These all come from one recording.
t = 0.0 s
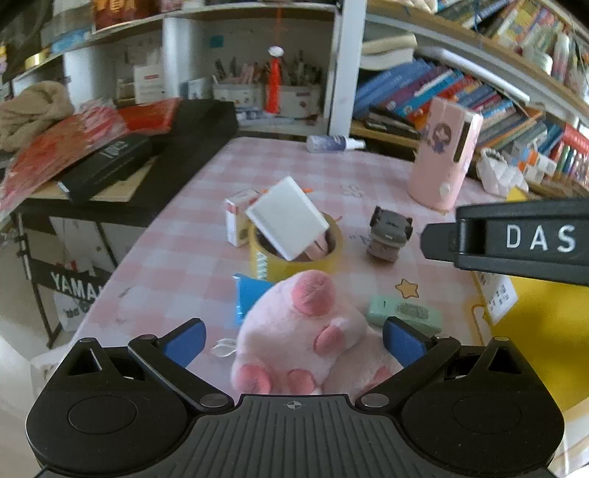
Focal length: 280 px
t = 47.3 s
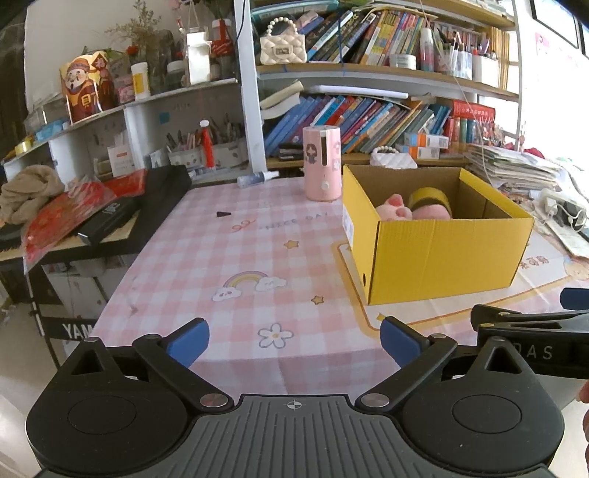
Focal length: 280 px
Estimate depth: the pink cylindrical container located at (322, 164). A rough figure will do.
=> 559 mm
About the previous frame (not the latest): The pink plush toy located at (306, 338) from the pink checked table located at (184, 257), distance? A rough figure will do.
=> 180 mm
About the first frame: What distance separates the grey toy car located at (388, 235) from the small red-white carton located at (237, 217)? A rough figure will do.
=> 145 mm
